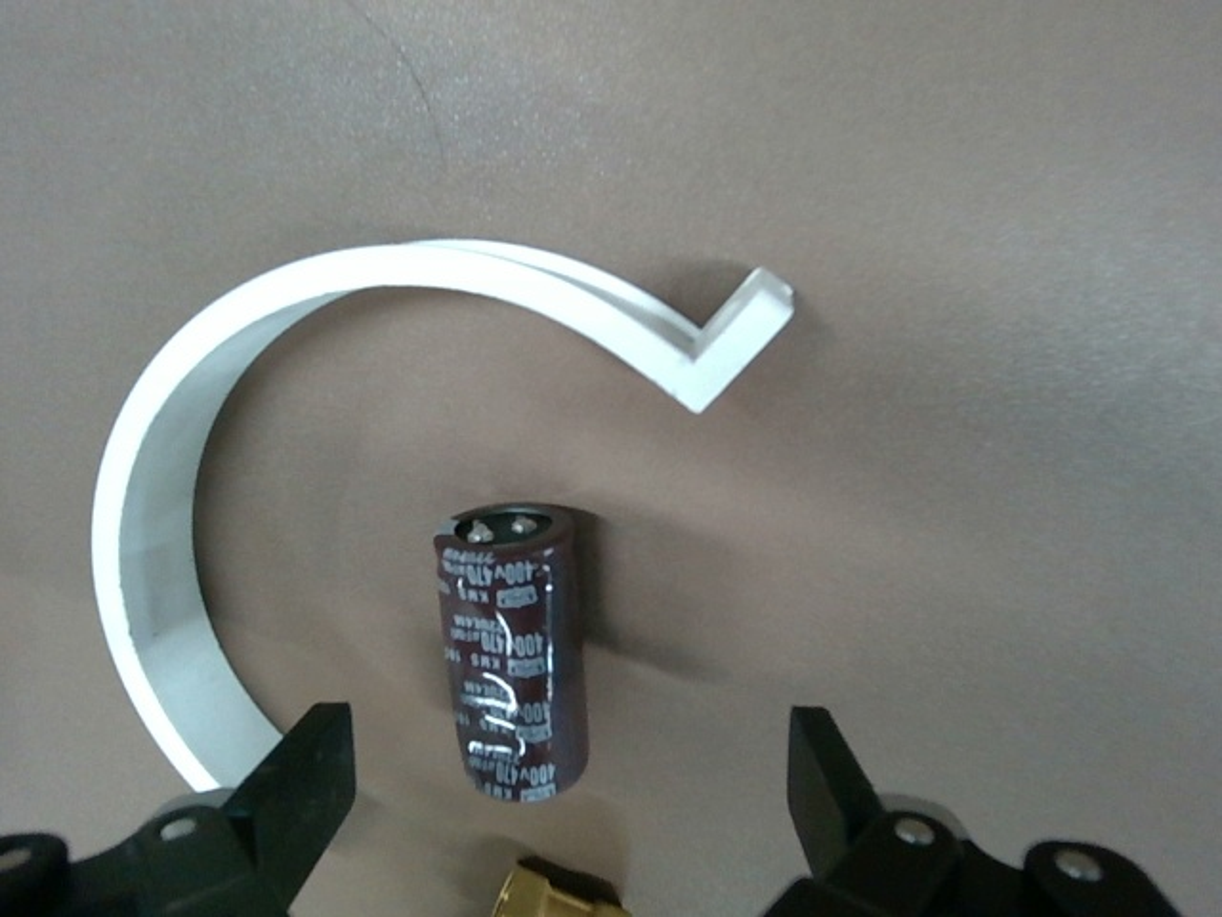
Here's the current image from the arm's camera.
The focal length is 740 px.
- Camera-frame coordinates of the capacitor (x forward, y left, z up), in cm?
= (15.3, 2.2, -3.8)
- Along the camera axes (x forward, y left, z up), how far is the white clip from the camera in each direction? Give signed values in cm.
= (16.3, 9.9, 0.6)
